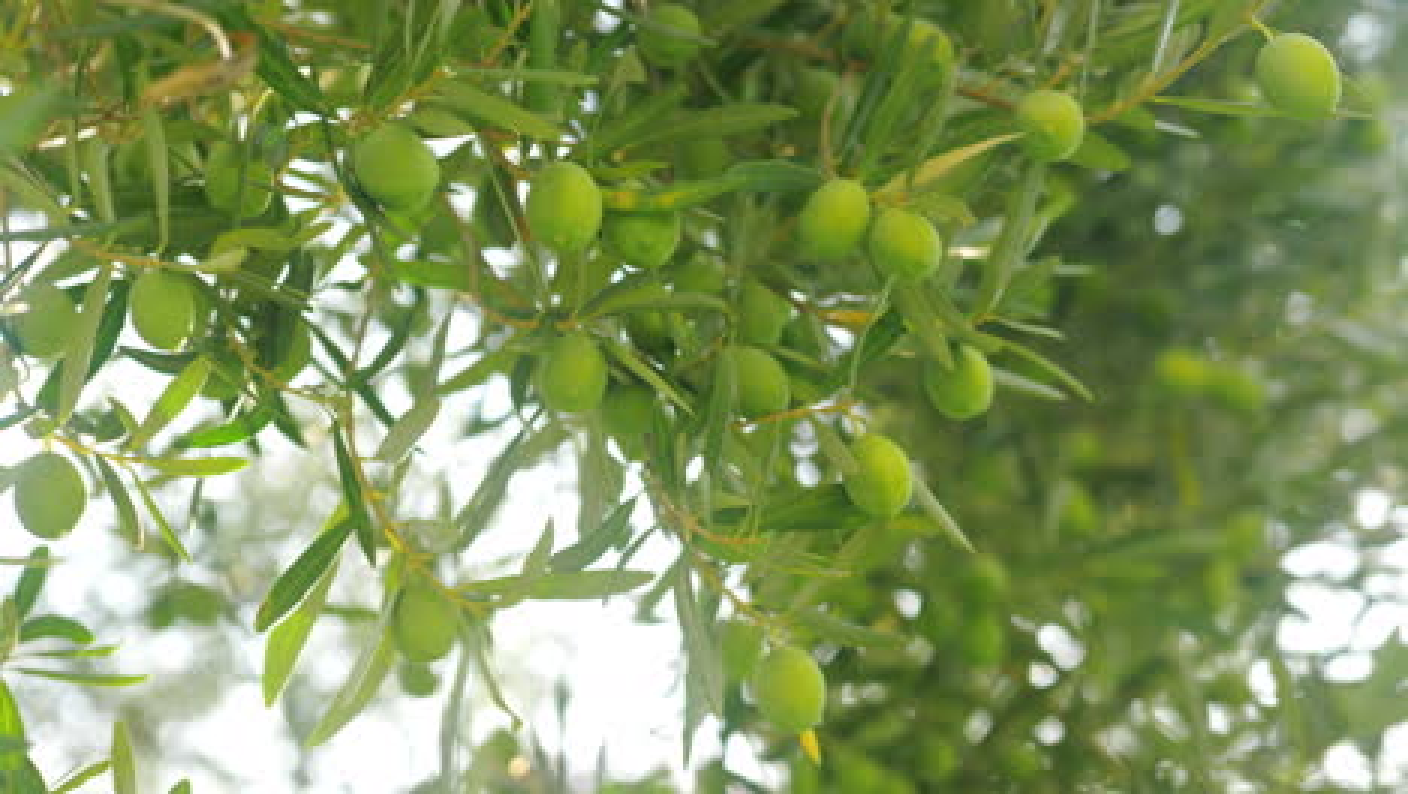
Need the narrow green leaf at 561,584's length. Report lengths in millimeters. Number only.
47
Looking at the picture, what's the actual width of the unripe olive fruit at 564,209? Report lengths in millimeters. Number only.
16
